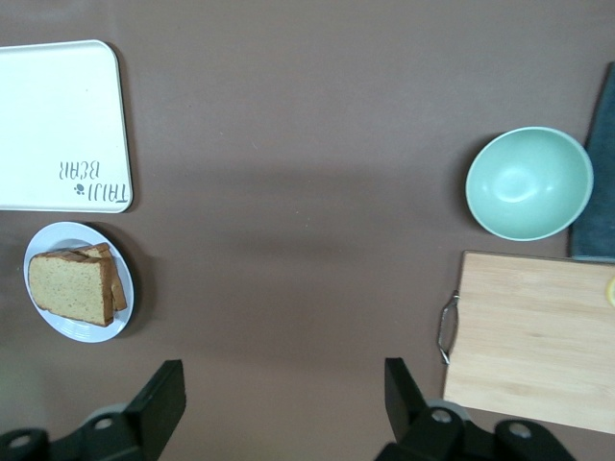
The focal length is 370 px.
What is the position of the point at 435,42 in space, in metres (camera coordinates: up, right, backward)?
(0.240, 0.160, -0.468)

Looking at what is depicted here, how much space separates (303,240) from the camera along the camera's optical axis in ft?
1.847

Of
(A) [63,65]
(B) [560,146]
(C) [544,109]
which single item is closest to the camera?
(B) [560,146]

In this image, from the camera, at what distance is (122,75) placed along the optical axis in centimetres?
57.1

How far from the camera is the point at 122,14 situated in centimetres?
55.1

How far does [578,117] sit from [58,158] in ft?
2.552

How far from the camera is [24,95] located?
0.614 meters

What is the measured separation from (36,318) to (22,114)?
15.10 inches

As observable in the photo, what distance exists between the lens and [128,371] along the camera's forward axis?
697 millimetres

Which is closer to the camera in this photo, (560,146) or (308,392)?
(560,146)

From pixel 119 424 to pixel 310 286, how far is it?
1.555 feet

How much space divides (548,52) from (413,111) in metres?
0.168

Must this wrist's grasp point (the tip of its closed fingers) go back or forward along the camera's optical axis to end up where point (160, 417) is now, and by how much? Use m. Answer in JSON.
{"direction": "back", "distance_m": 0.037}

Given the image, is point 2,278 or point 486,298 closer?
point 486,298

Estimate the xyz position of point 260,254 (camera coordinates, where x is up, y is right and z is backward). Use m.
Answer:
(-0.036, -0.076, -0.583)

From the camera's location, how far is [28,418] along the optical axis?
788mm

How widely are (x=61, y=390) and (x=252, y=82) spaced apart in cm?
71.8

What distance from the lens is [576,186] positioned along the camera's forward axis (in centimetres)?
43.2

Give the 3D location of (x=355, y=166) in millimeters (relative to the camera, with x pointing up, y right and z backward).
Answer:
(92, 64, -523)

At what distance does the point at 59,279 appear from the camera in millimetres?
593

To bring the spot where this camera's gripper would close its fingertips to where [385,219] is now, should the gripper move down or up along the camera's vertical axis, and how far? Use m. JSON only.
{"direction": "up", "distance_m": 0.078}

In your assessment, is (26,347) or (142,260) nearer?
(142,260)

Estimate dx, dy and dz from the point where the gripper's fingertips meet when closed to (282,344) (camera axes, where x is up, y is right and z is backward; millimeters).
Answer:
(-125, -34, -445)

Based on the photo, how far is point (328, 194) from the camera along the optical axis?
1.772ft

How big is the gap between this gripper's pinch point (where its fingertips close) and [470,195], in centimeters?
37.8

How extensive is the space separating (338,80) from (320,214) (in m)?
0.188

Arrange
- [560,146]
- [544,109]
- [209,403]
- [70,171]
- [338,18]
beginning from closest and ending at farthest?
[560,146]
[544,109]
[338,18]
[70,171]
[209,403]
